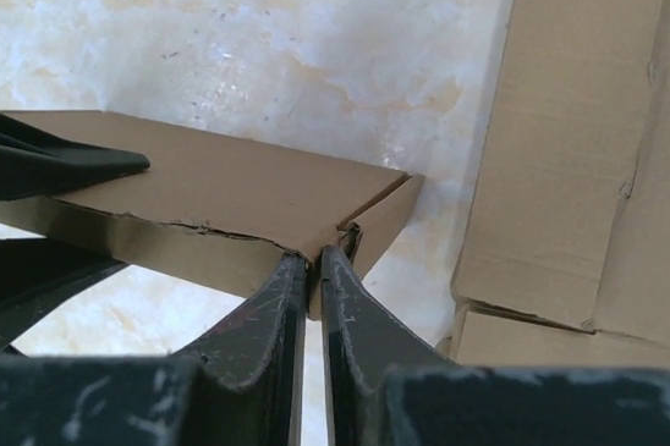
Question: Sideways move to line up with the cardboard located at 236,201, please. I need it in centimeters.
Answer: 2.6 cm left

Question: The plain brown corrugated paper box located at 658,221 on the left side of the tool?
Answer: no

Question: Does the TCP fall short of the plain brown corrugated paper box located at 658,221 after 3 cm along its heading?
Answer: yes

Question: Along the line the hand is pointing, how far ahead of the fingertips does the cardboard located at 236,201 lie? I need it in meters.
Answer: 0.027 m

